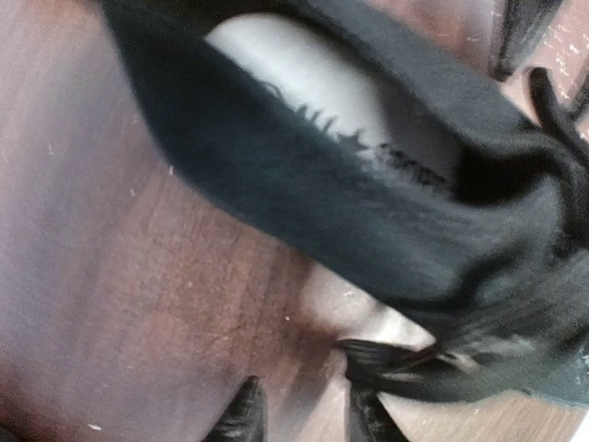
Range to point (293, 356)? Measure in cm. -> Looks like 10.4 centimetres.
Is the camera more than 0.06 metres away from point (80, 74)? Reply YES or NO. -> YES
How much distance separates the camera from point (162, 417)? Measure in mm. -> It's 101 millimetres away.
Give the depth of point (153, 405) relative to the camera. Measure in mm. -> Maybe 101 millimetres.
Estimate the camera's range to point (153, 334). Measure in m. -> Roughly 0.099 metres from the viewpoint.
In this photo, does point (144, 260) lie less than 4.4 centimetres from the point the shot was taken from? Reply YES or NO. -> NO
